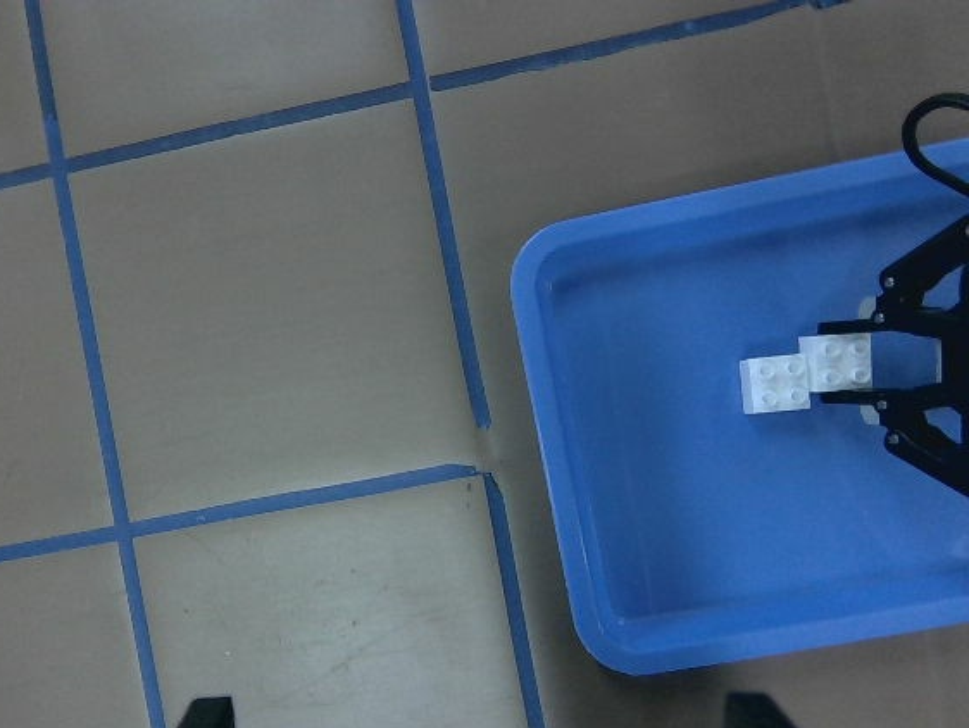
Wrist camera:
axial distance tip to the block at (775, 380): 30.9 cm
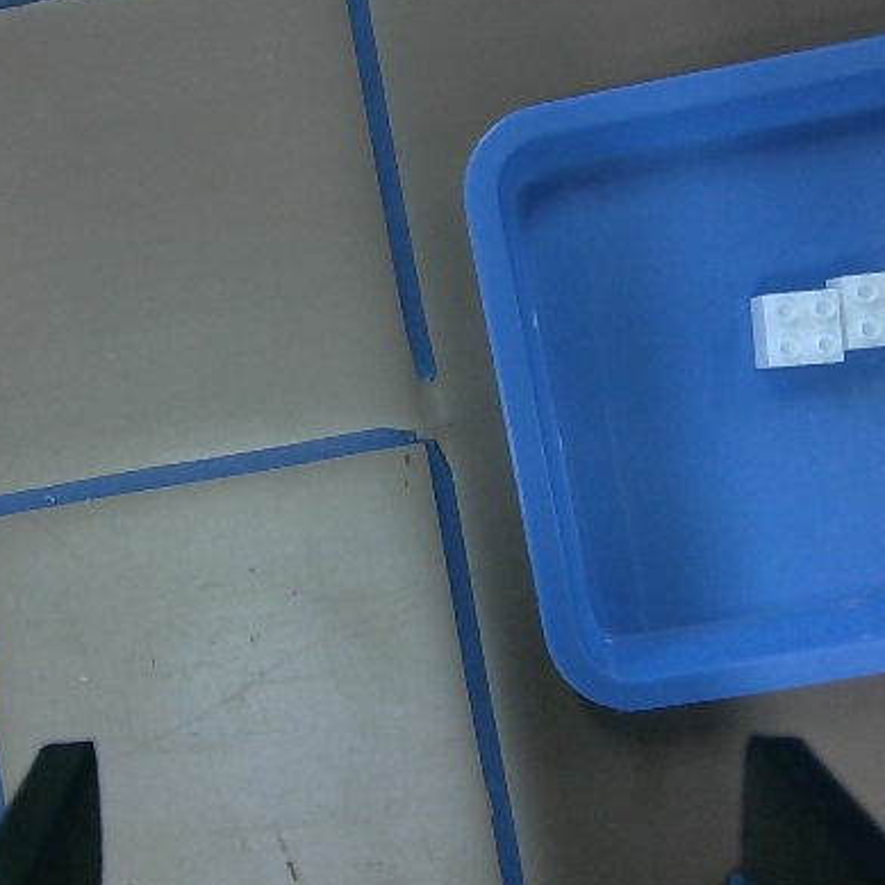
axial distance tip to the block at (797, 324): 30.6 cm
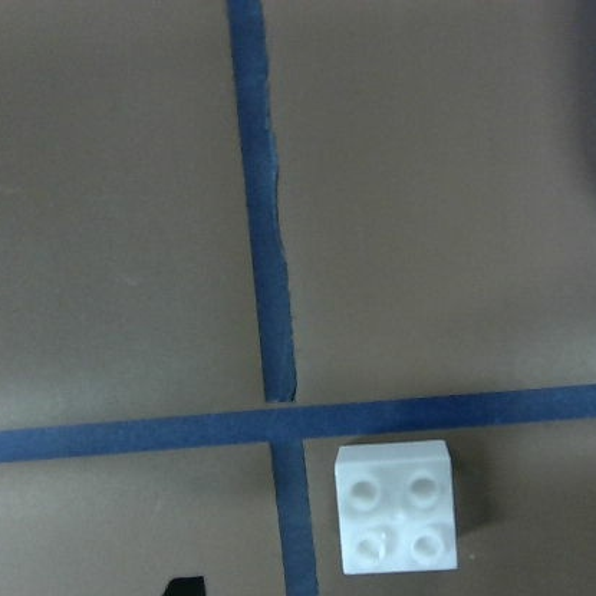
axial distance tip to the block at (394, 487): 2.4 cm
